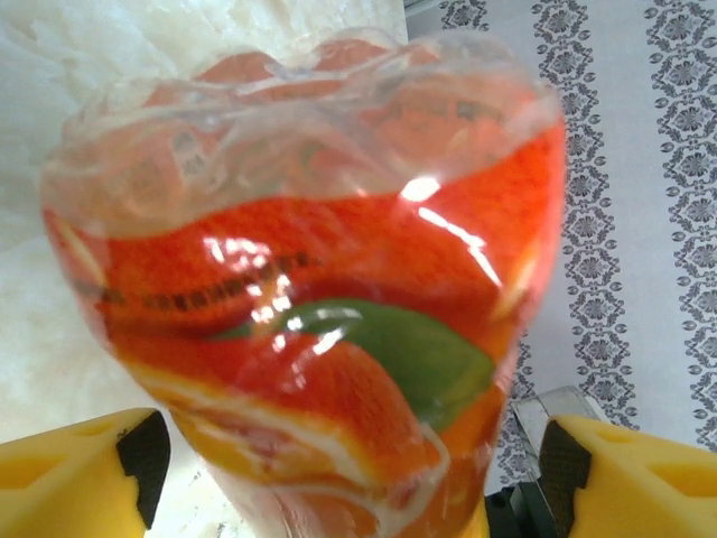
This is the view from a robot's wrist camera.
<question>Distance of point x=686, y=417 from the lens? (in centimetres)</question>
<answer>58.7 cm</answer>
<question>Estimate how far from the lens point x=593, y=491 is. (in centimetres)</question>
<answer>7.5 cm</answer>
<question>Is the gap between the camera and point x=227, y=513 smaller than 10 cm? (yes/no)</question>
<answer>no</answer>
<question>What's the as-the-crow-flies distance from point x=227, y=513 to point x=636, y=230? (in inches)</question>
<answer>24.1 in</answer>
